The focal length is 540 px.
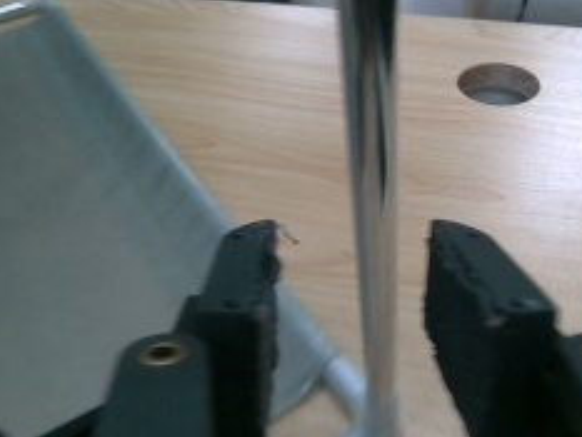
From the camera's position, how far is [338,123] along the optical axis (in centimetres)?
32.4

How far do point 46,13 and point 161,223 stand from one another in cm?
31.1

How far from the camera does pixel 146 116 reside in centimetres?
35.1

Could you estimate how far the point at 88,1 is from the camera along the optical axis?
49.1 cm

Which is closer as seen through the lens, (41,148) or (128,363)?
(128,363)

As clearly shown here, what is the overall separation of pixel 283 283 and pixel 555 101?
0.203 metres

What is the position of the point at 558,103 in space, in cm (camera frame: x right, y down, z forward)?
(15.8, -6.8, 31.7)

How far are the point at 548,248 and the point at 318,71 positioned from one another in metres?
0.197

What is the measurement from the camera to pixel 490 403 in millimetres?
73

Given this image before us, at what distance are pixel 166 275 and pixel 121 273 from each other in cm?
2.2

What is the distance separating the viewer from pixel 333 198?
0.278m

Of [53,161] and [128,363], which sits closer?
[128,363]

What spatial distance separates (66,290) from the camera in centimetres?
25.3

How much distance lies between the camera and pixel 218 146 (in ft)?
1.047

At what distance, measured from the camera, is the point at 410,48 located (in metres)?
0.380

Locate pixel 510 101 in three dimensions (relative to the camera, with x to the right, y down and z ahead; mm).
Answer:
(132, -70, 323)

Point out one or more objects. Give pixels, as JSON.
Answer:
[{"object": "corner post", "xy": [368, 188]}]

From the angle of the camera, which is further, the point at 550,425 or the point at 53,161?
the point at 53,161
